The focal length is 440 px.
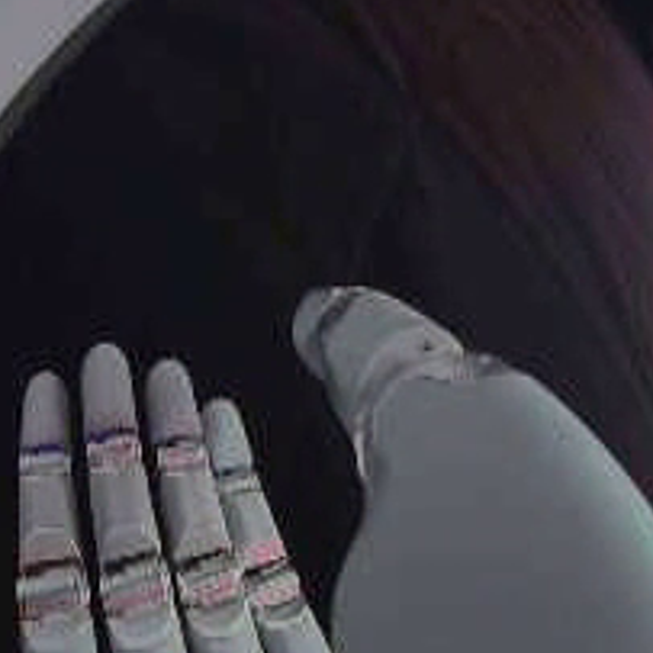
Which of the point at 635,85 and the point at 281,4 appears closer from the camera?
the point at 281,4

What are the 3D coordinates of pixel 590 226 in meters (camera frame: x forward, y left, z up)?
(1.181, -0.784, 0.284)

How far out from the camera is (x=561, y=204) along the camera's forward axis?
3.701 ft

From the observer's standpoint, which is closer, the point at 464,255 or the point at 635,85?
the point at 464,255

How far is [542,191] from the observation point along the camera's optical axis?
1092 mm

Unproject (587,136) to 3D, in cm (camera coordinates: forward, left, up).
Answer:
(131.2, -86.0, 57.1)

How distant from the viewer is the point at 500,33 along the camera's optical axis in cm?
119.3

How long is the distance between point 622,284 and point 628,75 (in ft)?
3.793

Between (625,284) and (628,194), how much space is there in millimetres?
369

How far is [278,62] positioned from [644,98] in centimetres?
203.2

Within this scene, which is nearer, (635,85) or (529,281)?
(529,281)

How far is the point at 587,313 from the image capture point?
1.071m

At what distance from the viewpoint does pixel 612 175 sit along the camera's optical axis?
1346mm

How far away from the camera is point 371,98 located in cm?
85.6

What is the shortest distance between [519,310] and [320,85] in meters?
0.571

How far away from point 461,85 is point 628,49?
5.469 feet

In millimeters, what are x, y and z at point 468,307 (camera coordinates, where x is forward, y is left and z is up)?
(857, -284, 39)

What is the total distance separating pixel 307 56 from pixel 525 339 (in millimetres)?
658

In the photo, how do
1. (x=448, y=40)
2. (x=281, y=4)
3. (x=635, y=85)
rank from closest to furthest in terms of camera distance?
(x=281, y=4)
(x=448, y=40)
(x=635, y=85)

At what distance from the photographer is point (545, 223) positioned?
1.066 meters

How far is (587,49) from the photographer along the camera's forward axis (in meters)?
1.534

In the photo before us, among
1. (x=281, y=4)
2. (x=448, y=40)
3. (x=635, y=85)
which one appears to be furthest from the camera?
(x=635, y=85)

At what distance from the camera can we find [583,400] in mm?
981
